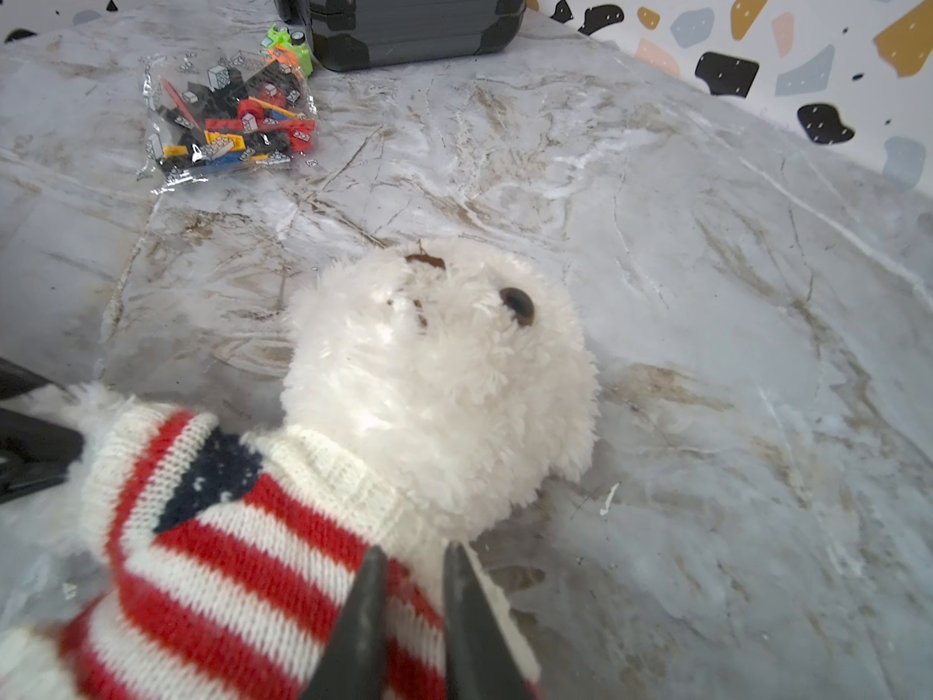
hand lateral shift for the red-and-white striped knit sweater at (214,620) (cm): left 4.3
